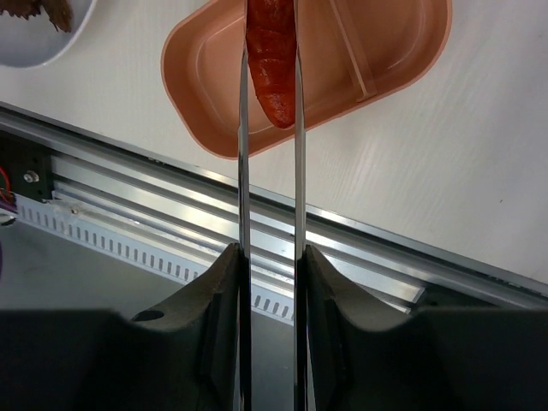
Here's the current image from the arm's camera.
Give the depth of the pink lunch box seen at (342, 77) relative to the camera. It's 248 mm away.
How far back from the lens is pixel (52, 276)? It's 445 mm away.
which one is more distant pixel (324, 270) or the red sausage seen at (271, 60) The red sausage seen at (271, 60) is the more distant one.
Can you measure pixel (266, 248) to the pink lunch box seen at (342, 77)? Looks like 178 mm.
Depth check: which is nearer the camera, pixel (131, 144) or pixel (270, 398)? Should be pixel (131, 144).
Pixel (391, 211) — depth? I'd estimate 293 mm.
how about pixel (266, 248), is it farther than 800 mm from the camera no
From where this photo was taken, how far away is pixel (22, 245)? The depth is 433 mm.
